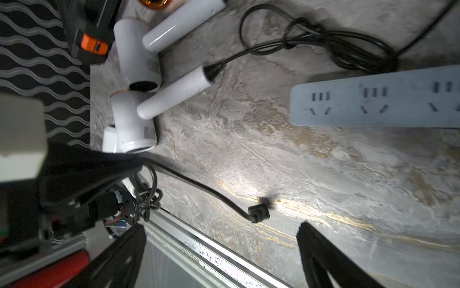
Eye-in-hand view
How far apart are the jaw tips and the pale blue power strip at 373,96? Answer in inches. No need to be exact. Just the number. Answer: 7
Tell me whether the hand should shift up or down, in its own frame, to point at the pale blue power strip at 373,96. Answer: up
